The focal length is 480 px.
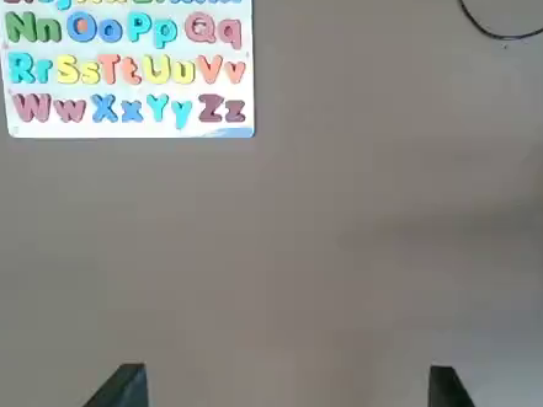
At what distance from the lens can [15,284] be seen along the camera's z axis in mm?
653

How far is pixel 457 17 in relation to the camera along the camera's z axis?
0.549 meters

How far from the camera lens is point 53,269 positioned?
64.5cm

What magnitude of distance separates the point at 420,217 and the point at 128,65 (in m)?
0.401

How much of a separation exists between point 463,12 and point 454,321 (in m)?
0.388

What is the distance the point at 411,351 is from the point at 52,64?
0.579 meters

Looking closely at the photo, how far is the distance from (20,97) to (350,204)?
1.385ft

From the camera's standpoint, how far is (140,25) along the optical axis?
58.0cm

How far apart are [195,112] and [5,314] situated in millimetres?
373

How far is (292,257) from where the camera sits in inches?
24.23

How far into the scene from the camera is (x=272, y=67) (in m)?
0.577

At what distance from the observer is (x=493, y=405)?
24.72 inches

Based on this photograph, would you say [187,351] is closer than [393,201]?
No

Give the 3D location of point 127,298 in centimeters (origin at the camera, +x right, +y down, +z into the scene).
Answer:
(-18.8, 12.5, 64.3)

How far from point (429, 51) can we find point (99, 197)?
44.4cm

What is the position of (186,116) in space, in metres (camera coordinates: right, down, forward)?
(-0.101, -0.106, 0.594)

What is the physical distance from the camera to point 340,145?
586mm

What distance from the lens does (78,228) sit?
2.073ft

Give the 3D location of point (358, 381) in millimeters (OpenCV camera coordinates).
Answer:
(120, 245, 638)

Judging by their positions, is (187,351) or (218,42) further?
(187,351)

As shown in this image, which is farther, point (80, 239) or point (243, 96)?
point (80, 239)
